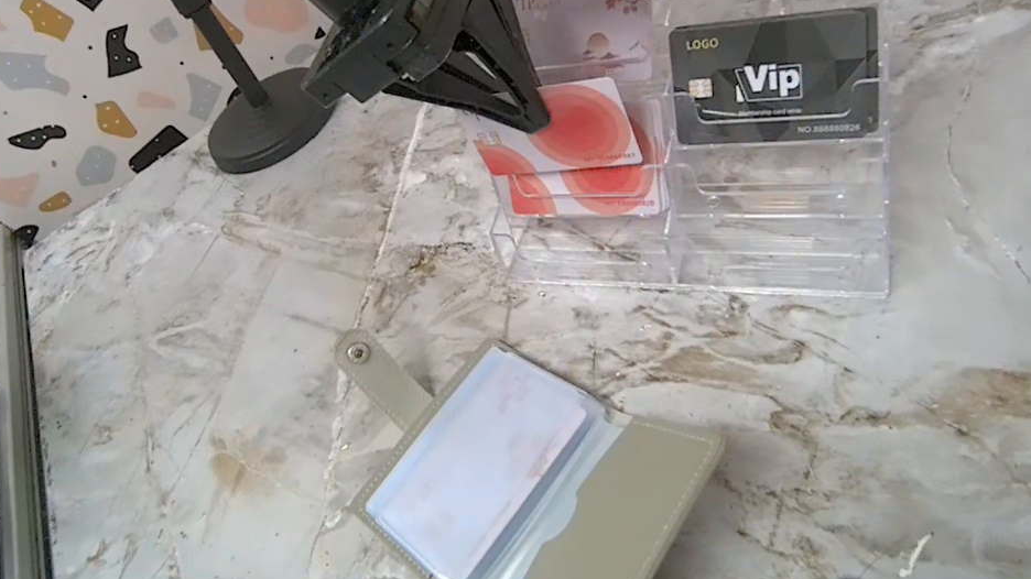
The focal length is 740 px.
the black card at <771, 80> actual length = 8.6 cm
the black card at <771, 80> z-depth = 32.1 cm
